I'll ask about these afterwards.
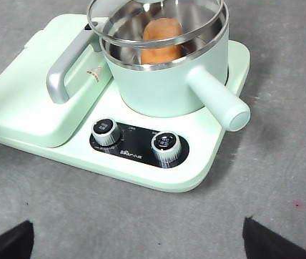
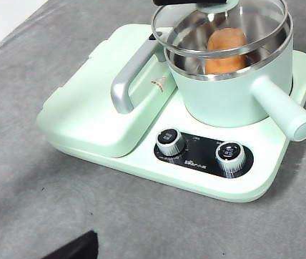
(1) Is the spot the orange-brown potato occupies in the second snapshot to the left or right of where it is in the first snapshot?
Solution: right
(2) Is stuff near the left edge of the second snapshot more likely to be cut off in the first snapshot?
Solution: yes
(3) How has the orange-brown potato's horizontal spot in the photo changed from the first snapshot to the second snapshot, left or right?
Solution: right
